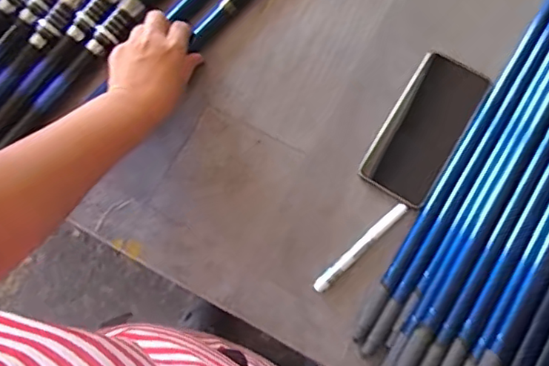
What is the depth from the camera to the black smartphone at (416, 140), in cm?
59.3
